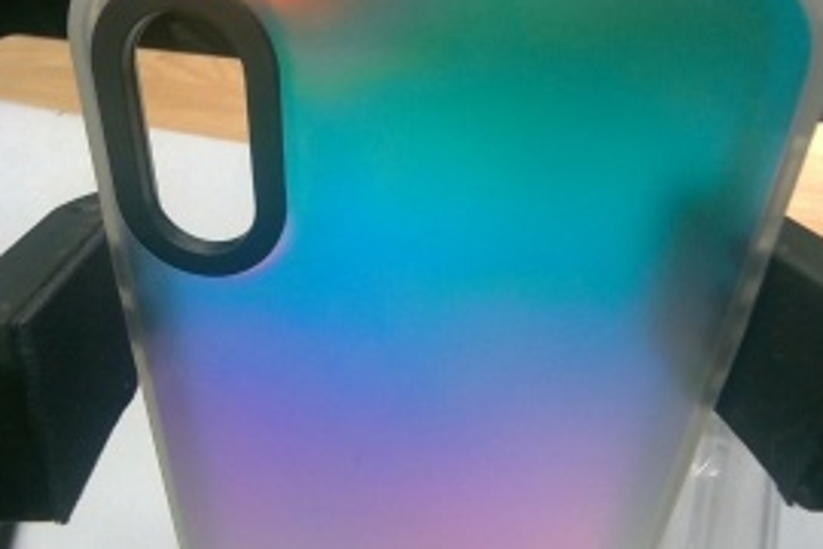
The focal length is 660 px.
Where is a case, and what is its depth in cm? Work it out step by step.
Pixel: (473, 285)
Opposite edges: (114, 260), (766, 260)
Apparent span = 766 - 114 = 652 px
Real span ≈ 7.4 cm
Distance = focal length * real span / apparent span = 660 * 7.4 / 652 = 7.5 cm
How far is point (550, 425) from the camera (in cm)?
8.5
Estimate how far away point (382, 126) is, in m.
0.067
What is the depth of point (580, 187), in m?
0.069
